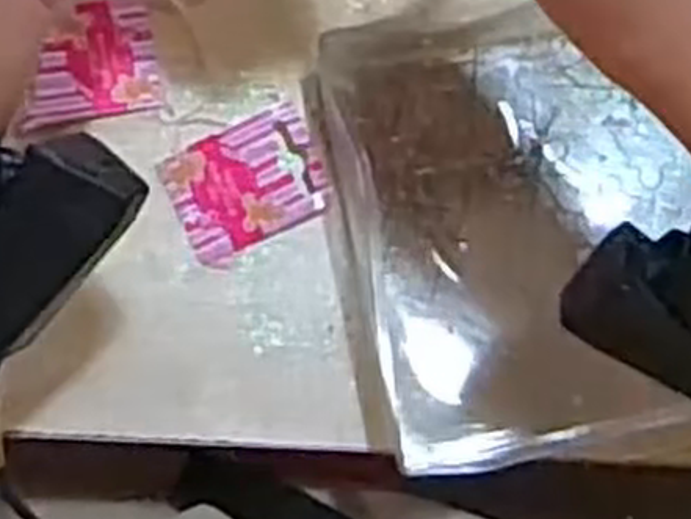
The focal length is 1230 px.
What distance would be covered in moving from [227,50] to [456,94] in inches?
3.72

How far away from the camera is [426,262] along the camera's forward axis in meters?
0.492

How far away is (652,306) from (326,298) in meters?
0.173

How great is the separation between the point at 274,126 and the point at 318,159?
0.022 m

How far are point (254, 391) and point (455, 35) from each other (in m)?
0.166

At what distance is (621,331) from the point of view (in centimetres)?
35.7

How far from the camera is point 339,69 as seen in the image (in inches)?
19.69

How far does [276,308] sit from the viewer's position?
494mm

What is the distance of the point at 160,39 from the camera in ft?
1.655

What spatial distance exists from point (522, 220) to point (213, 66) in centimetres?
14.0

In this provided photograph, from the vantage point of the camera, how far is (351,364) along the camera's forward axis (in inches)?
19.39

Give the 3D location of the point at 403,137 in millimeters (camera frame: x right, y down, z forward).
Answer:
(24, -49, 500)

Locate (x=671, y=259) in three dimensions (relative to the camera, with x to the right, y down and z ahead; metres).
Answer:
(0.093, 0.000, 0.347)

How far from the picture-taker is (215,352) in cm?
49.0

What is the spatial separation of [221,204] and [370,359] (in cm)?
8.5

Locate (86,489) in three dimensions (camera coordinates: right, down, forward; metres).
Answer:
(-0.129, 0.115, 0.619)

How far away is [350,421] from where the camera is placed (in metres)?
0.490

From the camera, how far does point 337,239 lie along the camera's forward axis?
0.495 metres
